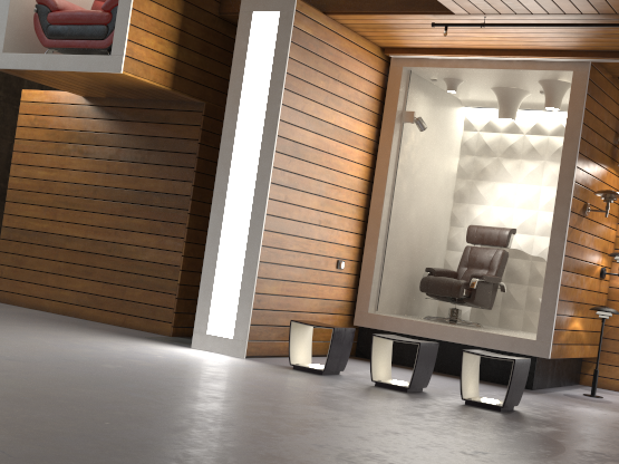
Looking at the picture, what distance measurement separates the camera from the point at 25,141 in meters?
10.6

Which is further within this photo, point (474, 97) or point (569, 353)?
point (474, 97)

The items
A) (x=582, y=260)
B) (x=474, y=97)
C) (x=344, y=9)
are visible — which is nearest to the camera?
(x=344, y=9)

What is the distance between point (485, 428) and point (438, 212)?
198 inches

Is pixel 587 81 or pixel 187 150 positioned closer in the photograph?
pixel 587 81

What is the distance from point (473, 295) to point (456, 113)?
2244 millimetres

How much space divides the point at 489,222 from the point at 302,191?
116 inches

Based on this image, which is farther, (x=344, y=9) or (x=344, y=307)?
(x=344, y=307)

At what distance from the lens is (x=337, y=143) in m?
9.19

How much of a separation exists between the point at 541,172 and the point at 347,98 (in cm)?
264

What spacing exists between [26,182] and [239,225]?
3.18 metres

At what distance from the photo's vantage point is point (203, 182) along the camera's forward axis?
9.47 metres

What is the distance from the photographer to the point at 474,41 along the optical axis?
8.93m

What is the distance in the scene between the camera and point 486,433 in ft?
19.2

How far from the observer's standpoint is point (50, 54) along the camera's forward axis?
9.22 m

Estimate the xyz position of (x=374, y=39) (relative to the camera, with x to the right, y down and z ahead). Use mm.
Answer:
(620, -1834, 9452)

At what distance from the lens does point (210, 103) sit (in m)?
9.44

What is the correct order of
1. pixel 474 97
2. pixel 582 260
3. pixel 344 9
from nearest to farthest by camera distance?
pixel 344 9
pixel 582 260
pixel 474 97

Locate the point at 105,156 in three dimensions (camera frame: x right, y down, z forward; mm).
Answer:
(-2028, -748, 9963)

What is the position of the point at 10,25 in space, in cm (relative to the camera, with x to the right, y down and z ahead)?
(-273, -189, 921)

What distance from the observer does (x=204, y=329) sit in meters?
8.51

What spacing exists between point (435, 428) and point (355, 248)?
406cm

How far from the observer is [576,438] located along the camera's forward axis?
20.1 feet
